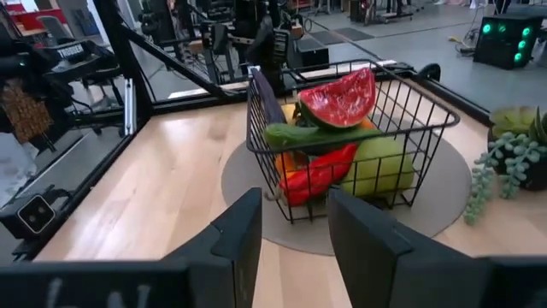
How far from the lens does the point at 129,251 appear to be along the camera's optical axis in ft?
1.163

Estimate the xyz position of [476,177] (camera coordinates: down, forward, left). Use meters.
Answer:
(0.032, 0.370, -0.274)

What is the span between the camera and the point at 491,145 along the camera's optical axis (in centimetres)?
36.0

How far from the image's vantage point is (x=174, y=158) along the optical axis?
552 millimetres

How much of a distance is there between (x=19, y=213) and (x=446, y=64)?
378.0 cm

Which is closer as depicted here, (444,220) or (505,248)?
(505,248)

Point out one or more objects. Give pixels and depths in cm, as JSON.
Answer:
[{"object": "red watermelon slice", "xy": [343, 97], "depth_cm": 38.9}, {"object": "green pear", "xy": [381, 167], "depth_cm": 33.4}, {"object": "red pepper", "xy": [320, 171], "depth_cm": 35.5}, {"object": "green cucumber", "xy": [308, 135], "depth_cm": 39.1}, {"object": "dark eggplant", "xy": [267, 101], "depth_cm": 48.5}]

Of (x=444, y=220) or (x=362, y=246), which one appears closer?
(x=362, y=246)

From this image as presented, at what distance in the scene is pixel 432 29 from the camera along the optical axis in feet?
14.865

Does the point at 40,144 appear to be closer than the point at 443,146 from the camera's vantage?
No

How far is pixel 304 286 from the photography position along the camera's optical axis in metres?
0.286

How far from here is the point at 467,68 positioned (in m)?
2.988

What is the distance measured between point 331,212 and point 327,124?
274 millimetres

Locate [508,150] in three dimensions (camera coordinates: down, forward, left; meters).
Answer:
(-0.005, 0.341, -0.293)

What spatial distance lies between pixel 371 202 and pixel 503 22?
3.545 meters

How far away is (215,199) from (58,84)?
2.157 ft

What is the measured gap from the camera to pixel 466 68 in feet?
9.738

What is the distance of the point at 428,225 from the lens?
330 millimetres
